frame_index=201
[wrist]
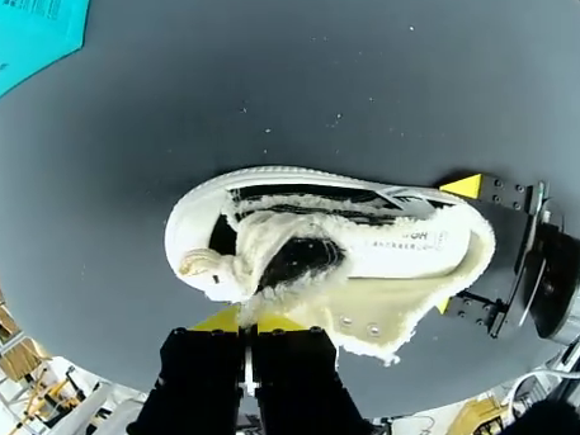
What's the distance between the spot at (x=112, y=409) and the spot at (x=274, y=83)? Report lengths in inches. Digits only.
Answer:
88.3
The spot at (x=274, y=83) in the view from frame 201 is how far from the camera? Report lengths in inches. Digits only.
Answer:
7.6
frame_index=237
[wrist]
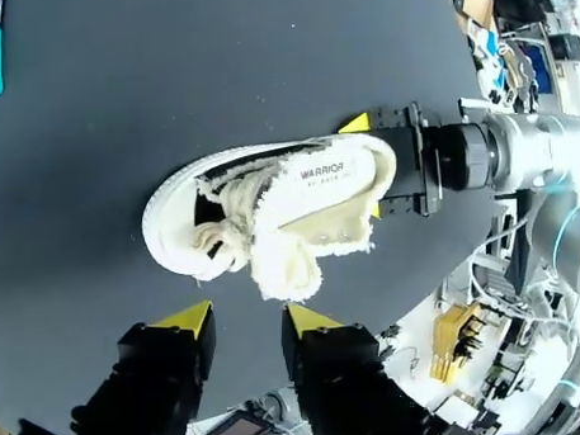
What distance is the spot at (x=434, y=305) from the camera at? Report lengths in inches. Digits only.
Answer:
72.4
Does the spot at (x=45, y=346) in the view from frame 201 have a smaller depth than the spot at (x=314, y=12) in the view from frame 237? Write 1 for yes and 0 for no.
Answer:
0
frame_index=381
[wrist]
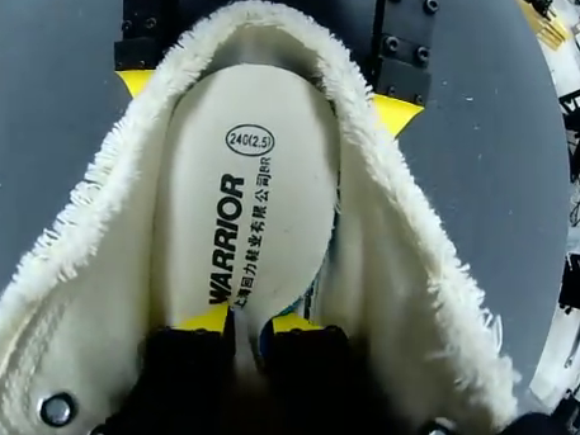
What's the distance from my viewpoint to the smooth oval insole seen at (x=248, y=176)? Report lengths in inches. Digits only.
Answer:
3.6
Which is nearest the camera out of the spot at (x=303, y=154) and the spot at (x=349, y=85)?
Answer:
spot at (x=349, y=85)
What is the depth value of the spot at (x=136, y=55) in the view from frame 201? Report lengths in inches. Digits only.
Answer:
7.4
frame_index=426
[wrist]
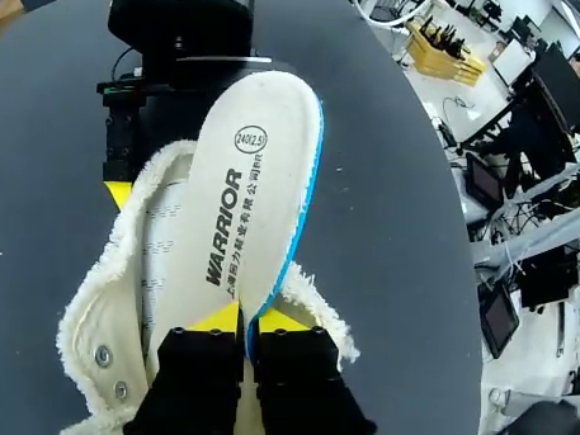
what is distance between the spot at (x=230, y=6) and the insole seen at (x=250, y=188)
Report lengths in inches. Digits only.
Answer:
2.9
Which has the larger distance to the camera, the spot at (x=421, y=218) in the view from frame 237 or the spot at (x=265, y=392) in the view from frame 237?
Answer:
spot at (x=421, y=218) in the view from frame 237
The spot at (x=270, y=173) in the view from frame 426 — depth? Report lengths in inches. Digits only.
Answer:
4.0
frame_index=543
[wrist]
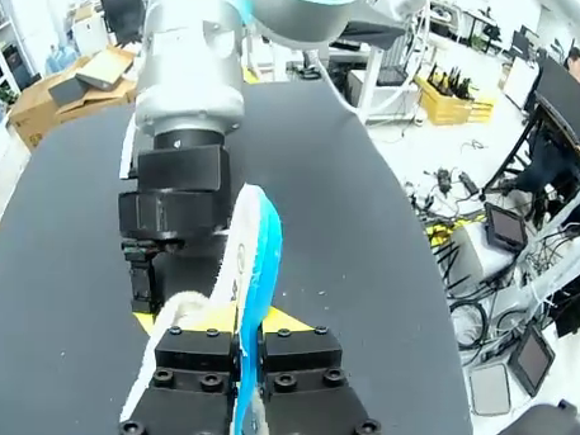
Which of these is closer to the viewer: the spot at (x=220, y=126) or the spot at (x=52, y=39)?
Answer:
spot at (x=220, y=126)
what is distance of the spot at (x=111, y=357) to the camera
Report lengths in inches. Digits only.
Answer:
8.1
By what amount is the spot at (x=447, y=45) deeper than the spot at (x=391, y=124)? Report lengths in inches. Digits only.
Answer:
17.6
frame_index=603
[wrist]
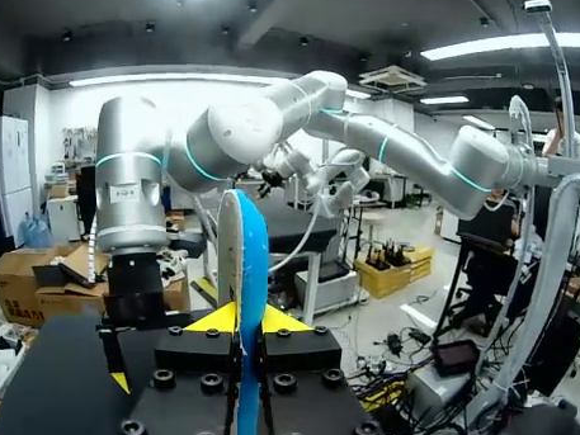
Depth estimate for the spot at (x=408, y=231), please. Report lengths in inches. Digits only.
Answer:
165.1
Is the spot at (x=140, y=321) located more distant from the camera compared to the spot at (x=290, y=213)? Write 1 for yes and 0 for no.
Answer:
0
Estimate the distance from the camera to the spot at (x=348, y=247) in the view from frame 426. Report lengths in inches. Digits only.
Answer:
8.1
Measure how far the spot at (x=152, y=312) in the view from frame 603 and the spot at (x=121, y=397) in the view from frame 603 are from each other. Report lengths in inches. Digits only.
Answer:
11.2
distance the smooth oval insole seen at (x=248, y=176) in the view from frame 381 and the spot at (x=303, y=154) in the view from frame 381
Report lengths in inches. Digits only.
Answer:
0.9
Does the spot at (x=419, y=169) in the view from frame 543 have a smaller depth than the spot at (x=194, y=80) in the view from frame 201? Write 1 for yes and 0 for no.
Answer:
0
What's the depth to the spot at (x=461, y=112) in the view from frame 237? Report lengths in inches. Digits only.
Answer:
10.2
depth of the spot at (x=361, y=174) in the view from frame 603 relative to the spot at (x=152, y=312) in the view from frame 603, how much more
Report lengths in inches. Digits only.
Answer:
59.0
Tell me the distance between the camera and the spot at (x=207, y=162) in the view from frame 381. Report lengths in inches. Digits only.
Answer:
3.6
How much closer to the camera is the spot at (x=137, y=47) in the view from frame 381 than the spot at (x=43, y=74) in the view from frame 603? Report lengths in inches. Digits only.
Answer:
93.7
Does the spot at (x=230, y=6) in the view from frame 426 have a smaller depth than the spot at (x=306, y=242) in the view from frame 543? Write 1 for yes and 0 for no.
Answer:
1
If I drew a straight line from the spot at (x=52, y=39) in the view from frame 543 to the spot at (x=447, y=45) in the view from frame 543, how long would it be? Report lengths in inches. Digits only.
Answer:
204.5
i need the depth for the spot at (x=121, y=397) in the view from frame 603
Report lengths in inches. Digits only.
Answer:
13.3
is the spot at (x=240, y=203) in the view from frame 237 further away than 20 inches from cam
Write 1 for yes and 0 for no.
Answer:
0
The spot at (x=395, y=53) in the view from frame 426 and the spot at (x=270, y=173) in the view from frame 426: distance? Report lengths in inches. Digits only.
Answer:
74.9
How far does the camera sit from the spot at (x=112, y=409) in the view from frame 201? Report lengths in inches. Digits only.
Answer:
49.7
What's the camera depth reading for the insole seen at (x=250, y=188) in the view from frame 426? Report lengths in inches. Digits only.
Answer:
4.2
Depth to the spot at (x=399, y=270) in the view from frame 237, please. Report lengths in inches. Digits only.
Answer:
15.2
